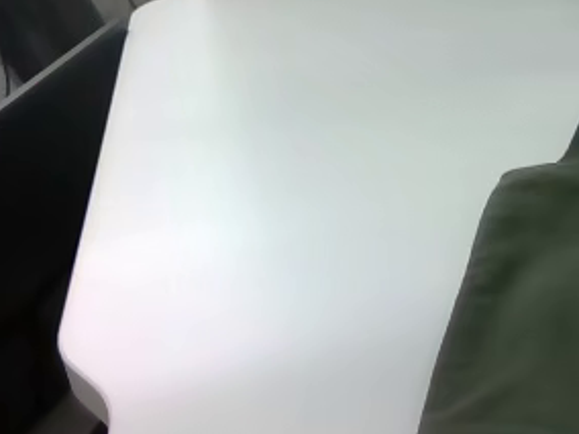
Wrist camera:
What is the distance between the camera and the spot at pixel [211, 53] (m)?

0.708 m

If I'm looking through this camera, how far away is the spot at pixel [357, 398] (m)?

0.422 m

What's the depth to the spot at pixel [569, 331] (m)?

0.421 m

